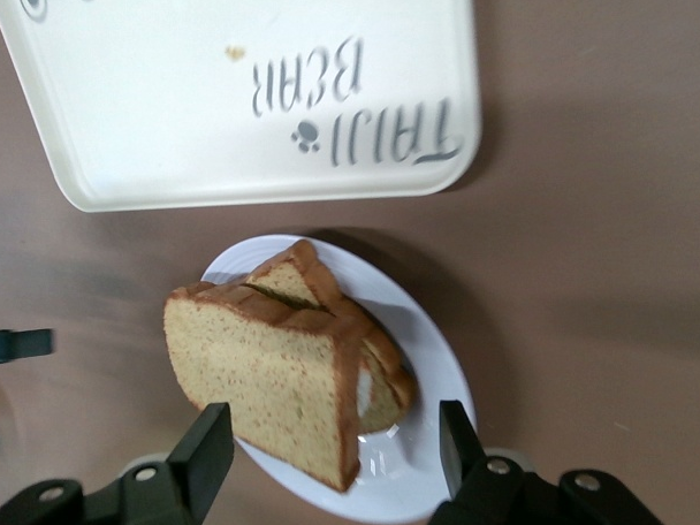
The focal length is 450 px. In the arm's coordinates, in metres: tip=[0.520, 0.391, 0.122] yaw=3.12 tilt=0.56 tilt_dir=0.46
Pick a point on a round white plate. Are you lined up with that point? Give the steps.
Round white plate: pixel (400, 487)
Spot straight below the gripper: (447, 285)
Gap right in the picture ≈ -0.016 m
Gap up in the picture ≈ -0.144 m
Picture right, in the arm's axes = (cos(yaw), sin(yaw)) = (cos(3.12), sin(3.12)) = (-1.000, 0.022)
Picture up, in the arm's axes = (-sin(yaw), cos(yaw)) = (-0.022, -1.000)
Move = gap right × picture right + gap up × picture up = -0.016 × (-1.000, 0.022) + (-0.144) × (-0.022, -1.000) = (0.019, 0.144) m
Target = tip + move = (0.520, 0.391) + (0.019, 0.144) = (0.539, 0.535) m
Distance to move = √(0.019² + 0.144²) = 0.145 m
Lined up (within 0.02 m)? 0.145 ≥ 0.02, so no
